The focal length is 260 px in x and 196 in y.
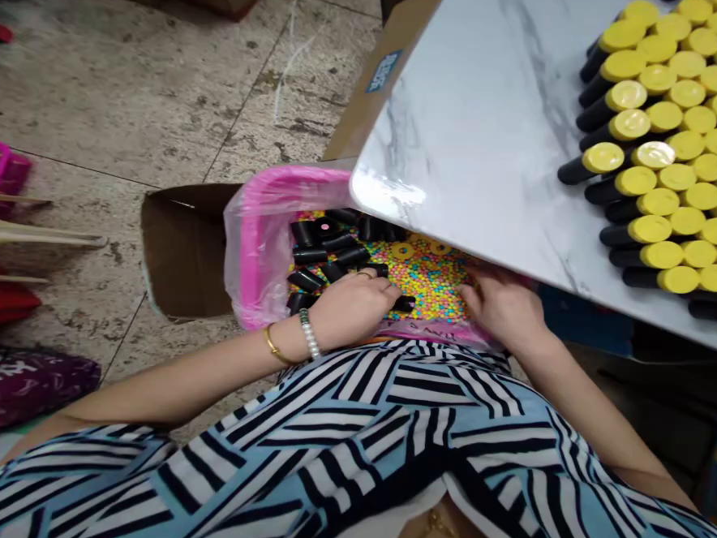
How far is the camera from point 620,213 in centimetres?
22.9

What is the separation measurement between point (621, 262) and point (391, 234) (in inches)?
10.40

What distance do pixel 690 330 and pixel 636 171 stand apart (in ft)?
0.779

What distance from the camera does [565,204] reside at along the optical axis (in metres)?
0.234

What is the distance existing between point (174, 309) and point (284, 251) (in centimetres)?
54.0

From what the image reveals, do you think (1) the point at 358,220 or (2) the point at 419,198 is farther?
(1) the point at 358,220

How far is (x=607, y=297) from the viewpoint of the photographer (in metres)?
0.235

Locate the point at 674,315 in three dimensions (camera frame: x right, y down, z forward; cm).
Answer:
(33.6, 6.7, 22.9)

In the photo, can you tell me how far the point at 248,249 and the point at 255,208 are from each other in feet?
0.185

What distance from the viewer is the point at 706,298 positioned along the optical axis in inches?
8.72

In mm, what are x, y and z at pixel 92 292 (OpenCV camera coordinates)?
(-983, 117, 1173)

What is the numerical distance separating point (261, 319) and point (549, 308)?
0.545m

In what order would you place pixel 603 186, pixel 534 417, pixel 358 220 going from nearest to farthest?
pixel 534 417 → pixel 603 186 → pixel 358 220

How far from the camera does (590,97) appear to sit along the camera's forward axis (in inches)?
8.39

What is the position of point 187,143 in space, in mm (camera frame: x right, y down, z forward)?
(-596, -593, 1040)

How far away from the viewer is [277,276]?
323mm

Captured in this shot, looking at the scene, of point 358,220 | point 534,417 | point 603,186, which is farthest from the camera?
point 358,220

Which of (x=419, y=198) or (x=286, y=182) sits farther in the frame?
(x=286, y=182)

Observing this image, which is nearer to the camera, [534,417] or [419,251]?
[534,417]

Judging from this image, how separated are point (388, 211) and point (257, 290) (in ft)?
0.610

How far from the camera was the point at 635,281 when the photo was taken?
0.229 meters

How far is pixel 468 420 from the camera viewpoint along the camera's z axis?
0.180 metres

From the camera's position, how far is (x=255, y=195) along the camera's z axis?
0.934 feet
